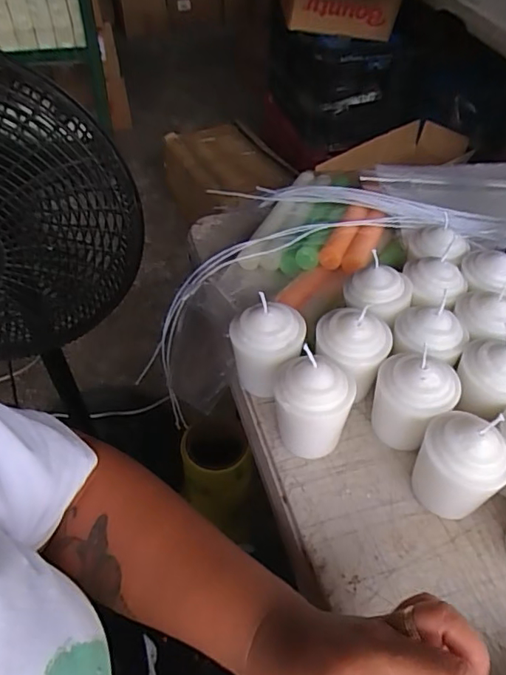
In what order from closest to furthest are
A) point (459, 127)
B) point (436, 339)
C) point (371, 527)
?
point (371, 527) → point (436, 339) → point (459, 127)

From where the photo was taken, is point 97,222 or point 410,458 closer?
point 410,458

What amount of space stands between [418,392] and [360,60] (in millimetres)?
1385

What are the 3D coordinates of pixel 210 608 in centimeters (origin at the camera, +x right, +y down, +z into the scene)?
(-2.4, 15.7, 30.0)

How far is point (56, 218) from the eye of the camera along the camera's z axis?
62.8cm

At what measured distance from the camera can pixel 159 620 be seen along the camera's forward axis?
0.320 m

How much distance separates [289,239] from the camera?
0.525m

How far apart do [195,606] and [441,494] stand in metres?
0.173

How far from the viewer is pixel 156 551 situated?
32.7cm

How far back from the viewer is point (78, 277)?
28.10 inches

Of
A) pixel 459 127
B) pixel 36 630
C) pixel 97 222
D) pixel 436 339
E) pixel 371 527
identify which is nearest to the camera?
pixel 36 630

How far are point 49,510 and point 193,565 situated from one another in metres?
0.093

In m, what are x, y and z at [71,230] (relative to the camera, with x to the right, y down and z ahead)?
(-0.224, -0.132, 0.643)

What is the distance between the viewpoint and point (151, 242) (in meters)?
1.830

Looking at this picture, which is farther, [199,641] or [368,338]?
[368,338]

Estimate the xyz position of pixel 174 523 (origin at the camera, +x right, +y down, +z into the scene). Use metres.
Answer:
(-0.051, 0.122, 0.339)

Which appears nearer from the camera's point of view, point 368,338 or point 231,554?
point 231,554

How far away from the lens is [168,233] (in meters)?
1.839

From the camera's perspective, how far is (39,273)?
0.671 metres

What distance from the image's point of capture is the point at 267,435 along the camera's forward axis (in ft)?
1.347

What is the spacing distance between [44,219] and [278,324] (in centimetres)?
38.0

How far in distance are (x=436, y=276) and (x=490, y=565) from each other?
22.6 centimetres

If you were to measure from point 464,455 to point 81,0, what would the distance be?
1.860m
